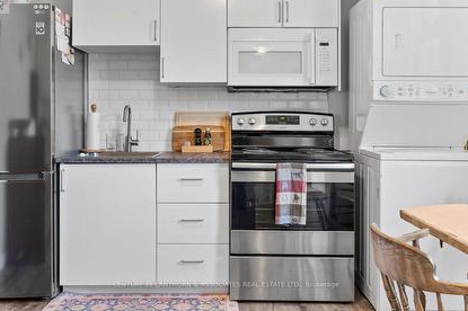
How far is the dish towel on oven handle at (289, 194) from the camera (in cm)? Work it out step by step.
Opposite edges: (291, 162), (289, 225)
Real size ≈ 37.7 cm
Size in pixels = sqrt((291 - 289)^2 + (225 - 162)^2) = 63 px
Focal length ≈ 450 px
Depth = focal length * real size / size in pixels = 450 * 37.7 / 63 = 269.3 cm
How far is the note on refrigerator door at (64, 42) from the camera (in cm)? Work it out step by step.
Opposite edges: (61, 30), (64, 54)
Real size ≈ 15.8 cm
Size in pixels = sqrt((64 - 61)^2 + (54 - 30)^2) = 24 px
Depth = focal length * real size / size in pixels = 450 * 15.8 / 24 = 296.2 cm
